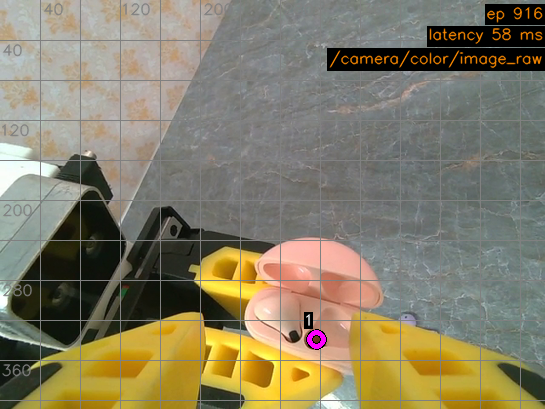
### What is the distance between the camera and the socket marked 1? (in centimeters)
11.8 cm.

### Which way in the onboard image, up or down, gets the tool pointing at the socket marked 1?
Down, as the camera sees it.

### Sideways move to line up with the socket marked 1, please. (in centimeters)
Maybe 1.4 cm to the right.

